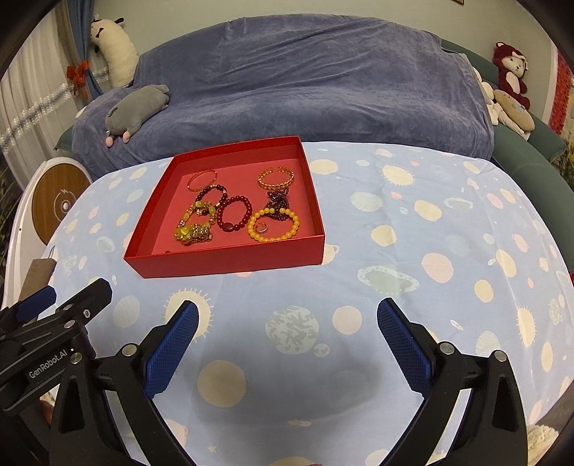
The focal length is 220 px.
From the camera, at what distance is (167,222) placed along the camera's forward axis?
12.48 inches

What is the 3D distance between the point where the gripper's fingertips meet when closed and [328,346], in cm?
9.6

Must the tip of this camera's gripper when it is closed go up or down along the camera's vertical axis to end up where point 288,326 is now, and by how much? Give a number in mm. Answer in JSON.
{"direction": "down", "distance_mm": 47}

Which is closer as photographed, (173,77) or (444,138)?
(444,138)

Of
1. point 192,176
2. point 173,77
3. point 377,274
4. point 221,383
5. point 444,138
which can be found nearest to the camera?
point 221,383

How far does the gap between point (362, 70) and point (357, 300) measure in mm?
1170

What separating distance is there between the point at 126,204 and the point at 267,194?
1.023 ft

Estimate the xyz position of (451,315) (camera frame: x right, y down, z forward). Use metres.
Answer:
(0.184, 0.083, 0.190)

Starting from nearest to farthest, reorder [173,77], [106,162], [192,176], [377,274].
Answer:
1. [377,274]
2. [192,176]
3. [106,162]
4. [173,77]

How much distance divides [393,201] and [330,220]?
10.9 cm

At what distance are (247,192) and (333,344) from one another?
0.847 feet

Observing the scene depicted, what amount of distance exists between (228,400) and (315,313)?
4.89 inches

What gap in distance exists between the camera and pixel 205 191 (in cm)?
35.2

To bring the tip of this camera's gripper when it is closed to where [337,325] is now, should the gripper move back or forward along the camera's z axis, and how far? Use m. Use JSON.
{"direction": "forward", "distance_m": 0.075}

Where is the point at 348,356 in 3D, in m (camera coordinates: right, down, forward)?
(0.057, 0.107, 0.184)

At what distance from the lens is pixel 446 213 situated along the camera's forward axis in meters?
0.288

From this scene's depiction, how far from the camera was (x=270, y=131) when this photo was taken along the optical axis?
31.01 inches

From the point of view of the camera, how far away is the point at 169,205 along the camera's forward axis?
13.46 inches

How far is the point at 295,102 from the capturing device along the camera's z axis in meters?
0.769

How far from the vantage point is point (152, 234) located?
286mm

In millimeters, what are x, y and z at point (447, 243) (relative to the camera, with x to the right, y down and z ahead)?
(221, 3, 253)

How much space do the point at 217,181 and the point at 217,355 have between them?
0.291 metres

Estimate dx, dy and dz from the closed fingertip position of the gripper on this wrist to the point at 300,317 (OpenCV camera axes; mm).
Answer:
(11, 39, 85)

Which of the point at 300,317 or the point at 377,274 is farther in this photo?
the point at 377,274

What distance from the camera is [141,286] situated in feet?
0.807

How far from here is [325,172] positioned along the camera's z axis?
0.369 m

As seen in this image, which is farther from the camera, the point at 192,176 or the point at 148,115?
the point at 148,115
